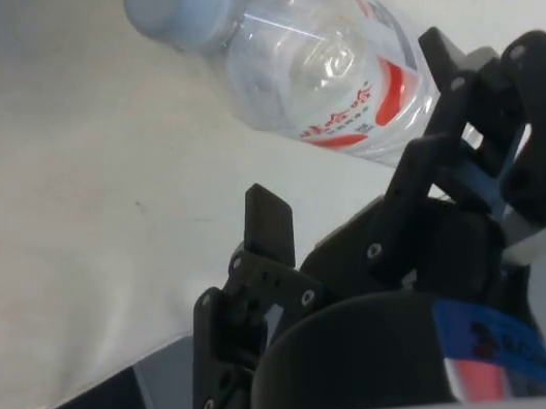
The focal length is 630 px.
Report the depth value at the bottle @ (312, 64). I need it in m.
About 0.224 m.
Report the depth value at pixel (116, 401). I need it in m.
About 1.429 m.
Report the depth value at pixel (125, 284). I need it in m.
About 0.505 m.
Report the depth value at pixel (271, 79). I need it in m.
About 0.221 m.
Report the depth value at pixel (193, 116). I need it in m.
About 0.329 m.
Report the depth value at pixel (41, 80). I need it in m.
About 0.258 m.
